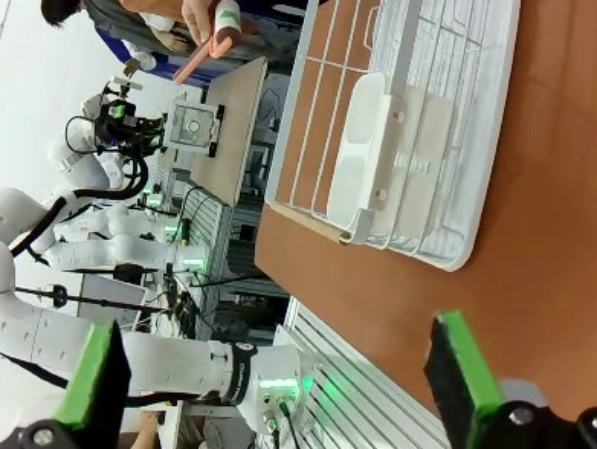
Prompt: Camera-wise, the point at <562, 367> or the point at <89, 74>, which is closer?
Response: point at <562, 367>

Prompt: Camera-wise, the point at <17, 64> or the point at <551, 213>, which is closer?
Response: point at <551, 213>

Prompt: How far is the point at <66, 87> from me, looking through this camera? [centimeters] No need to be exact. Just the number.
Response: 329

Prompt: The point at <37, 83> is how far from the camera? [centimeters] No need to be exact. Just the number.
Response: 322

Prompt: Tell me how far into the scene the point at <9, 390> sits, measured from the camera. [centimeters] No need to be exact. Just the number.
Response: 338

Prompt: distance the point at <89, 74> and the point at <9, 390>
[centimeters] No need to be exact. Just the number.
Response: 224

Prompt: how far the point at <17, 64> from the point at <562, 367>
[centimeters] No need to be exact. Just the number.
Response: 358

